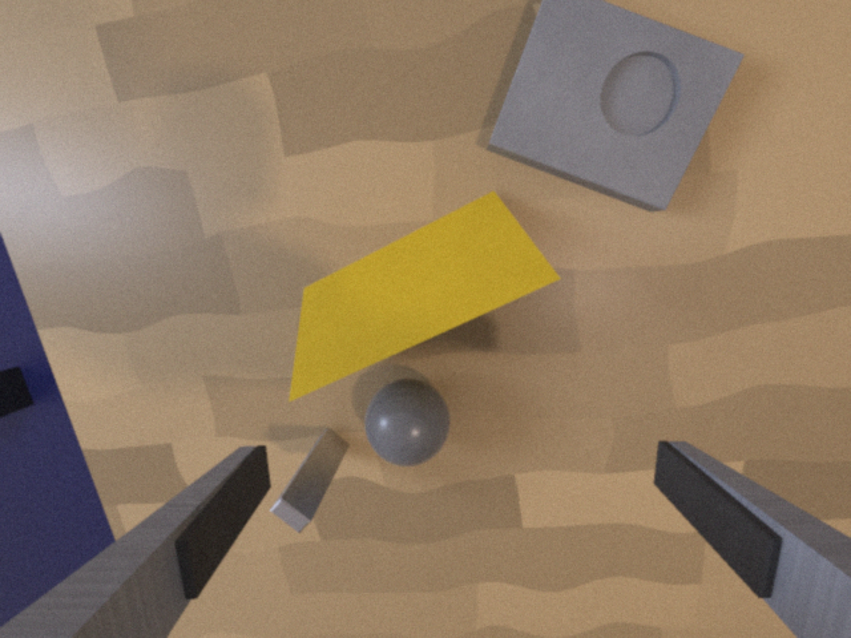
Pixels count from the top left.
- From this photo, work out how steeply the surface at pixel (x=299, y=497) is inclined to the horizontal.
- ~90 deg
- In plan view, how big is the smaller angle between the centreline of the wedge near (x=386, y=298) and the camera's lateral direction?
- ~26 deg
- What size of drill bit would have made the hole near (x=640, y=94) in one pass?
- ~3.2 centimeters
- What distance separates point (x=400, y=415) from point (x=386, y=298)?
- ~5.3 centimeters
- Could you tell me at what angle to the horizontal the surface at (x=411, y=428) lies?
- ~23 deg
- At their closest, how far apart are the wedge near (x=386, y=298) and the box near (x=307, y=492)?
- ~4.7 centimeters
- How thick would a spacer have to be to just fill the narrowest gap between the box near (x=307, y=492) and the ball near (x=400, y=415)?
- ~2.5 centimeters
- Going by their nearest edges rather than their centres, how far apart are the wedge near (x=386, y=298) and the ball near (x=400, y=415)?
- ~2.2 centimeters
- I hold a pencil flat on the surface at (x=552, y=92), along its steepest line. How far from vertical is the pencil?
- ~90 deg
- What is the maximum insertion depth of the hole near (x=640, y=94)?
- ~0.4 centimeters
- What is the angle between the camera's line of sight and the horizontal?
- ~76 deg
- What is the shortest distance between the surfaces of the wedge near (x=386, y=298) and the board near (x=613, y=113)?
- ~1.6 centimeters
